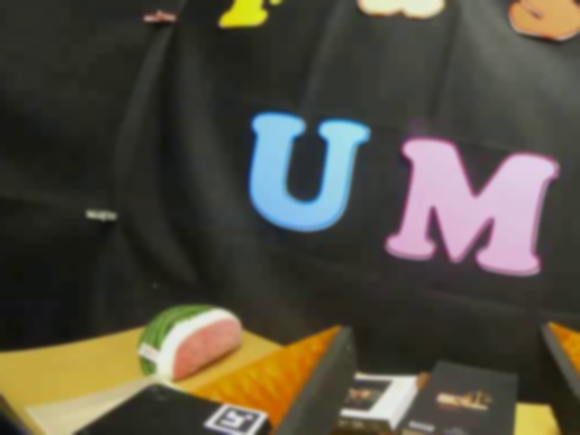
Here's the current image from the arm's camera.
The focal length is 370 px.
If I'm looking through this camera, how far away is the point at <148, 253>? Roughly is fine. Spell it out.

one hundred thirteen centimetres

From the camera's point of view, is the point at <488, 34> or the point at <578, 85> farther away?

the point at <488, 34>

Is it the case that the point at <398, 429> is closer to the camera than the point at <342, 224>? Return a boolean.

true

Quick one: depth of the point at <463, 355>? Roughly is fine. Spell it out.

seventy-six centimetres

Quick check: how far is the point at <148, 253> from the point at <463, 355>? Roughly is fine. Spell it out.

ninety-five centimetres

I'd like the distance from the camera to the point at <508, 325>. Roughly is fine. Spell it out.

seventy-one centimetres

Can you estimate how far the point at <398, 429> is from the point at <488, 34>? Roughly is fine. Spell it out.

ninety-four centimetres

